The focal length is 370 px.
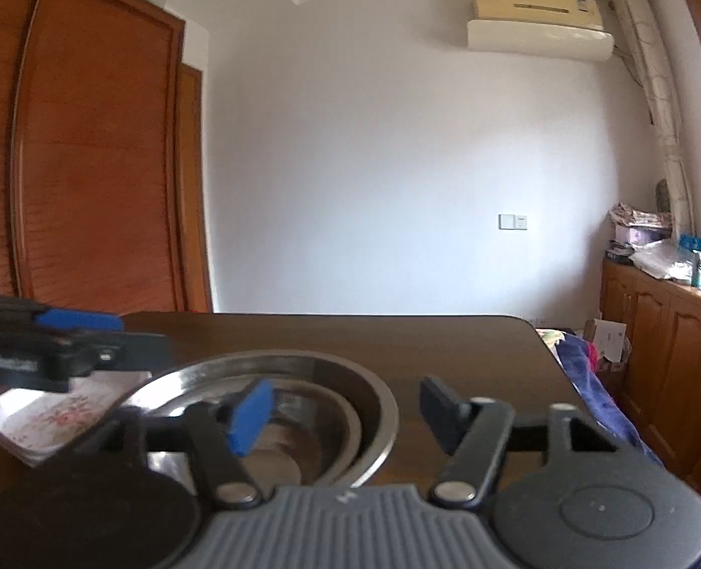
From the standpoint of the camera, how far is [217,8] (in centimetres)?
183.8

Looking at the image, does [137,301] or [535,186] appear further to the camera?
[535,186]

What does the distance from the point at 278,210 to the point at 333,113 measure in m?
0.685

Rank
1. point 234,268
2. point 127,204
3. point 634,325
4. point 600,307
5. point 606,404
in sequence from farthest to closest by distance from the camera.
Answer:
point 234,268
point 600,307
point 634,325
point 127,204
point 606,404

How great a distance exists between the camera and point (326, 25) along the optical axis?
191.9 cm

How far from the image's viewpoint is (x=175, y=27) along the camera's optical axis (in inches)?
43.81

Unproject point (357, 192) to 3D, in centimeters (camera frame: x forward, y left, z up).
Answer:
(208.7, -3.8, 52.8)

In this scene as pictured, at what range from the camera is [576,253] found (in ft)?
5.955

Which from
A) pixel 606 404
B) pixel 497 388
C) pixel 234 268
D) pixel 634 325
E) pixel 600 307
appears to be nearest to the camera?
pixel 497 388

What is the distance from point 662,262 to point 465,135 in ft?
4.027

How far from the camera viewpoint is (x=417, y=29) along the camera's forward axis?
5.879 ft

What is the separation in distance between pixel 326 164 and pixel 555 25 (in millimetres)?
1588

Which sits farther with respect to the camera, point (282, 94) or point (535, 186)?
point (282, 94)

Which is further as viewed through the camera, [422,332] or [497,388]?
[422,332]

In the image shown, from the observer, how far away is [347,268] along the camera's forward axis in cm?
219.0

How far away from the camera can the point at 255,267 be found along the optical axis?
2.350 metres

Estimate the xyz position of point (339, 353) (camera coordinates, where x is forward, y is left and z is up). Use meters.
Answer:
(0.381, 0.011, -0.072)

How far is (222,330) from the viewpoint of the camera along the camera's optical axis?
1.537 feet

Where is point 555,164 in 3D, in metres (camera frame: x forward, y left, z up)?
(1.758, -1.135, 0.675)

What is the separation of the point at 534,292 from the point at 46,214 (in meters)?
2.222

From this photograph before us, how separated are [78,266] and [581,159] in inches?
92.12

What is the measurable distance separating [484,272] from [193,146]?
1949mm

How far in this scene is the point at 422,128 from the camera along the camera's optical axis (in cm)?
191.9
